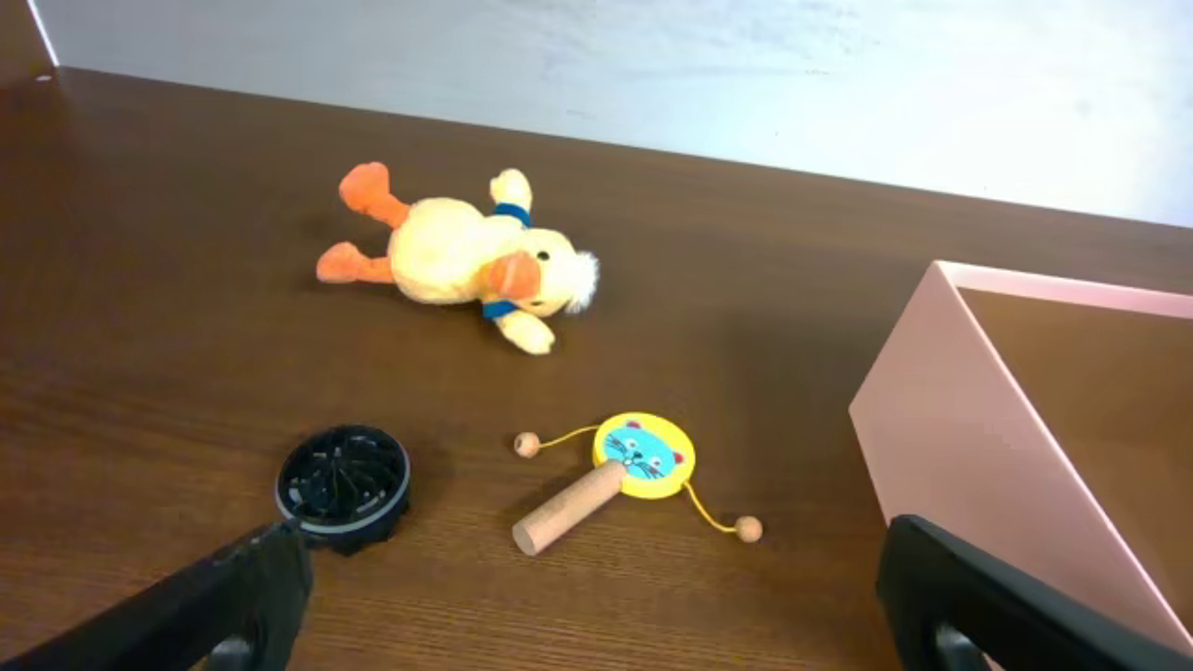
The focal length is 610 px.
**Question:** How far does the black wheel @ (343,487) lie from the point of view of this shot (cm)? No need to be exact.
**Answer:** Maybe 24 cm.

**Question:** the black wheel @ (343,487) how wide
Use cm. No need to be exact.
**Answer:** About 5 cm across.

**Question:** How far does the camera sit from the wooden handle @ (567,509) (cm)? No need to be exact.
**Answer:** The depth is 25 cm.

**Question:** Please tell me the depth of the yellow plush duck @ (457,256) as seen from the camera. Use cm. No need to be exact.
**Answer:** Looks like 34 cm.

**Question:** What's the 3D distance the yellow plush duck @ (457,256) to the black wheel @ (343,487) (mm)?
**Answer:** I'd say 143 mm.

